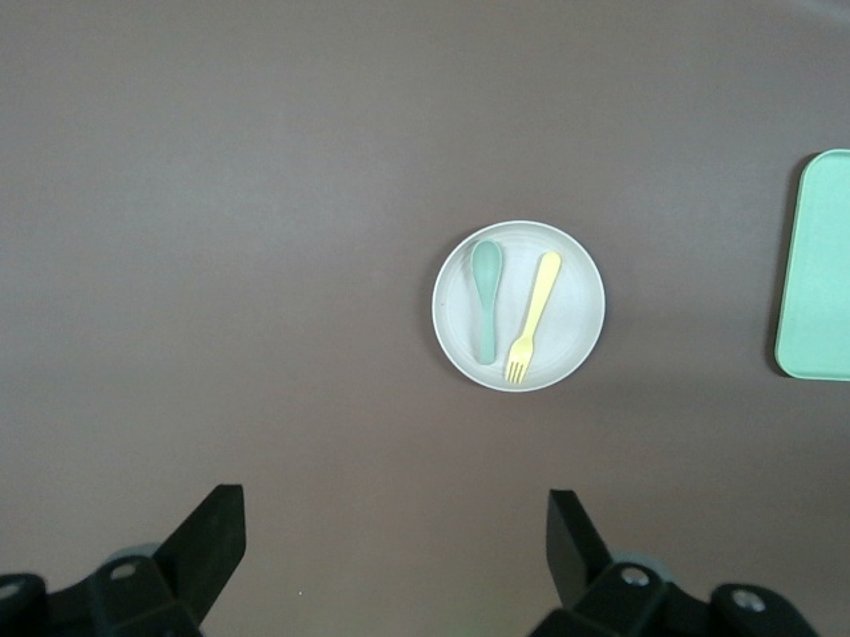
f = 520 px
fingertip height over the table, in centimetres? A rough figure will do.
about 46 centimeters
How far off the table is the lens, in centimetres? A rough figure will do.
about 62 centimeters
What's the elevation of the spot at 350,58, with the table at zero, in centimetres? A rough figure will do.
about 0 centimeters
